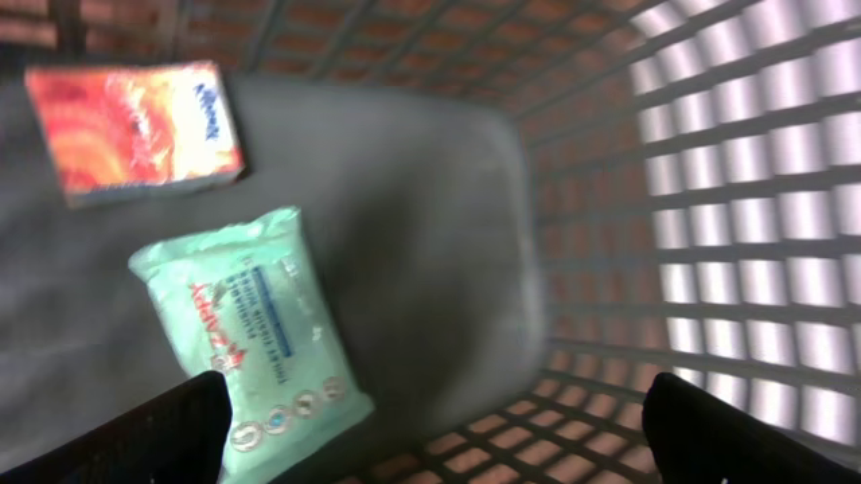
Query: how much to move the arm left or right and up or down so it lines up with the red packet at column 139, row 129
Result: Left: 12.9 cm, then up: 3.3 cm.
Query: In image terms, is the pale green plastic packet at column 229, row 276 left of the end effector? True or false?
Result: True.
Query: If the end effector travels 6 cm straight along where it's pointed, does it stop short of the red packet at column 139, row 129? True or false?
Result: True.
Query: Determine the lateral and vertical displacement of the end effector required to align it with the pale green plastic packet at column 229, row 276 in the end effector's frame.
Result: Left: 9.9 cm, then down: 3.6 cm.
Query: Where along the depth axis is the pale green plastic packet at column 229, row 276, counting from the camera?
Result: 21.1 cm.
